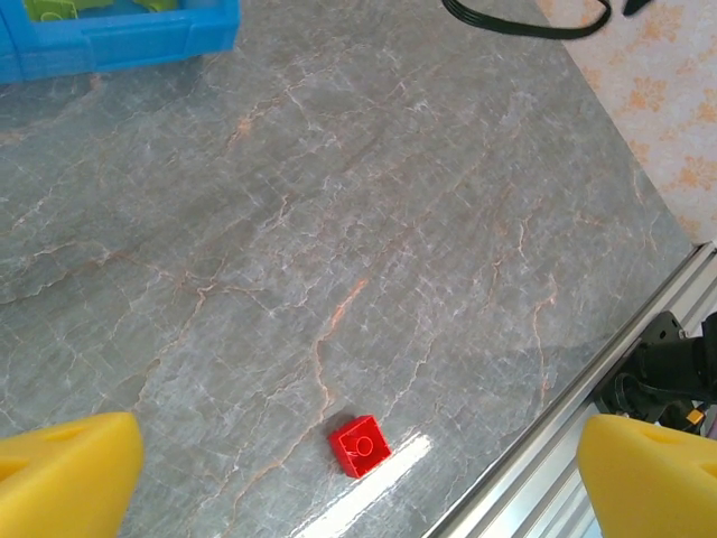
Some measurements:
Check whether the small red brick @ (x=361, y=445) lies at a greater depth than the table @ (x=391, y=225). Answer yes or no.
No.
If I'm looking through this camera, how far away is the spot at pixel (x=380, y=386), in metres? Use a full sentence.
The z-distance from the camera to the spot at pixel (x=380, y=386) is 0.355m.
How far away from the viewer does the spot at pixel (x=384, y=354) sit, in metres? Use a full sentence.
The distance from the camera to the spot at pixel (x=384, y=354) is 0.366m.
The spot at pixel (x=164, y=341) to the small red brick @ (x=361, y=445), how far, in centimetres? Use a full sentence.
The distance from the spot at pixel (x=164, y=341) to the small red brick @ (x=361, y=445) is 15.6cm.
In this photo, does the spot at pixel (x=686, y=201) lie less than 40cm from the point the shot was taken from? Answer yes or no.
No.
